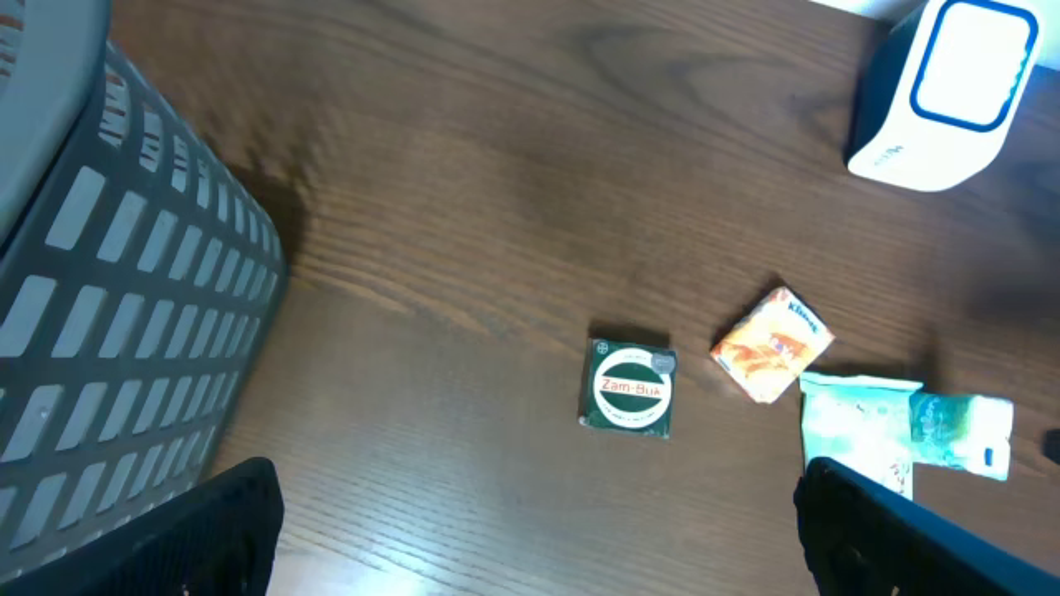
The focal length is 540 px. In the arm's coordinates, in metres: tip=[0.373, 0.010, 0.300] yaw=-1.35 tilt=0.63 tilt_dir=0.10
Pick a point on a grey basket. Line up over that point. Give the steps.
Grey basket: at (144, 270)
Where the gripper would land: (495, 414)
Error right in the picture ≈ -0.147 m
Error up in the picture ≈ 0.063 m
Picture right, in the arm's axes = (cos(yaw), sin(yaw)) = (cos(-1.35), sin(-1.35)) = (0.219, -0.976)
Picture up, in the arm's axes = (-sin(yaw), cos(yaw)) = (0.976, 0.219)
Move = error right × picture right + error up × picture up = -0.147 × (0.219, -0.976) + 0.063 × (0.976, 0.219) = (0.029, 0.157) m
Goal = tip + move = (0.373, 0.010) + (0.029, 0.157) = (0.402, 0.167) m
Length of the move = √(0.029² + 0.157²) = 0.160 m
Lined up already (within 0.02 m)? 0.160 ≥ 0.02, so no
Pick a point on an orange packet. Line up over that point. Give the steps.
Orange packet: at (779, 340)
Where the gripper would land: (495, 414)
Error right in the picture ≈ 0.203 m
Error up in the picture ≈ 0.054 m
Picture right, in the arm's axes = (cos(yaw), sin(yaw)) = (cos(-1.35), sin(-1.35)) = (0.219, -0.976)
Picture up, in the arm's axes = (-sin(yaw), cos(yaw)) = (0.976, 0.219)
Move = error right × picture right + error up × picture up = 0.203 × (0.219, -0.976) + 0.054 × (0.976, 0.219) = (0.097, -0.186) m
Goal = tip + move = (0.373, 0.010) + (0.097, -0.186) = (0.470, -0.176) m
Length of the move = √(0.097² + (-0.186)²) = 0.210 m
Lined up already (within 0.02 m)? 0.210 ≥ 0.02, so no
